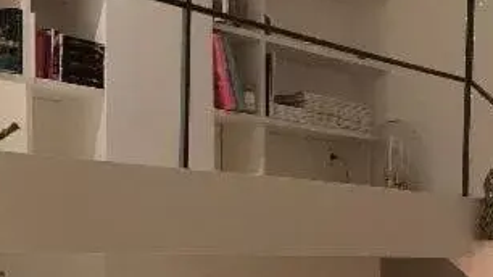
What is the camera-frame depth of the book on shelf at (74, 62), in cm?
498.8
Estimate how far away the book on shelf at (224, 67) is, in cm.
578.1
